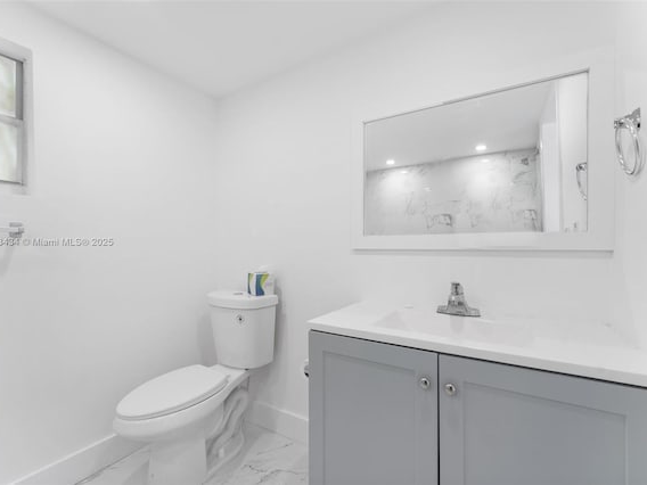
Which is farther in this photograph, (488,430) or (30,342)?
(30,342)

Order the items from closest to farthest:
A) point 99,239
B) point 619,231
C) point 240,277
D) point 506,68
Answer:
point 619,231
point 506,68
point 99,239
point 240,277

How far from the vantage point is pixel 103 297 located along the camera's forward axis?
5.29 feet

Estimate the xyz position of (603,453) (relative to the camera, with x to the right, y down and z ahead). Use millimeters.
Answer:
(621, 468, 677)

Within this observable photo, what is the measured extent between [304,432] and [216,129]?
78.1 inches

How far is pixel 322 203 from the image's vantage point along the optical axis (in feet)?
5.48

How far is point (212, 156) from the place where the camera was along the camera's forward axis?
2.15m

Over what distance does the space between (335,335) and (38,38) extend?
182cm

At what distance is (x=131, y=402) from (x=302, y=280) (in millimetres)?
926

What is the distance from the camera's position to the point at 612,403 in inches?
26.3

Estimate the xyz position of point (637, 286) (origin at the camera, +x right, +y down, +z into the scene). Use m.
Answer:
(0.88, 0.12, 0.85)

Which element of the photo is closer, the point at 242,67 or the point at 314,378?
the point at 314,378

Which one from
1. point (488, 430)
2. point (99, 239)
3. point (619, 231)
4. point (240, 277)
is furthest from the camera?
point (240, 277)

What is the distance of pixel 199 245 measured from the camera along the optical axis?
2063mm

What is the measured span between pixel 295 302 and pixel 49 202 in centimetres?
124

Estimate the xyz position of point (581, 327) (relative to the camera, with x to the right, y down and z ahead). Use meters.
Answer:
(0.86, 0.28, 1.02)

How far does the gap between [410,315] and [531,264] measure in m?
0.49

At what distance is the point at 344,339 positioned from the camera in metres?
1.05

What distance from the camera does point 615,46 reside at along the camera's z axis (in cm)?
99

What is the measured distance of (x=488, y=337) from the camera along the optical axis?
1131 millimetres

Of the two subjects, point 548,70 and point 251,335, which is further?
point 251,335

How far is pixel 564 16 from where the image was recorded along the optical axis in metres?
1.09

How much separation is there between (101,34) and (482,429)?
228cm
